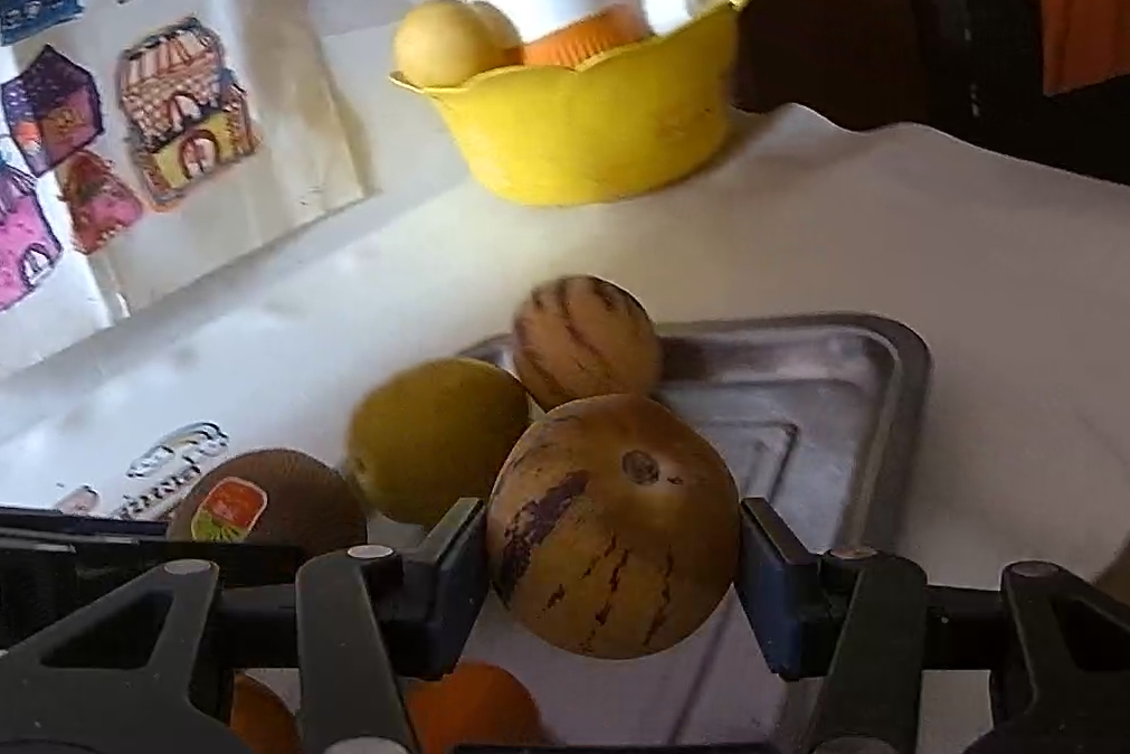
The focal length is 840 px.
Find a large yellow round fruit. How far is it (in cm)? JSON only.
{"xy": [431, 436], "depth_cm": 25.3}
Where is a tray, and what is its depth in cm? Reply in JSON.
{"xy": [810, 406], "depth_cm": 27.5}
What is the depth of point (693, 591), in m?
0.12
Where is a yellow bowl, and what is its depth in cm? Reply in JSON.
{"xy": [624, 123], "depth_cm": 43.3}
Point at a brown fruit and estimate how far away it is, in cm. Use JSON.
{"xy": [611, 522], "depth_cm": 12.1}
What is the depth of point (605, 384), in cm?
27.5
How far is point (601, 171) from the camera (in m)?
0.45
